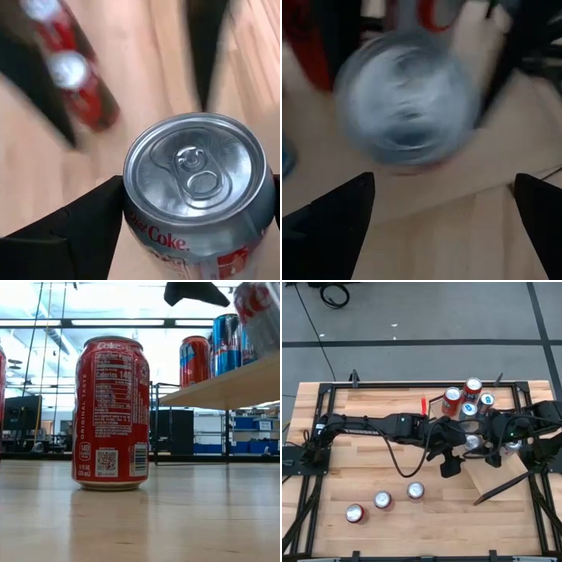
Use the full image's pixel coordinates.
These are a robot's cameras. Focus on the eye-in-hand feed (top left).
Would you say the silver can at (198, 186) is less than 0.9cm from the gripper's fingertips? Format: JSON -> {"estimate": false}
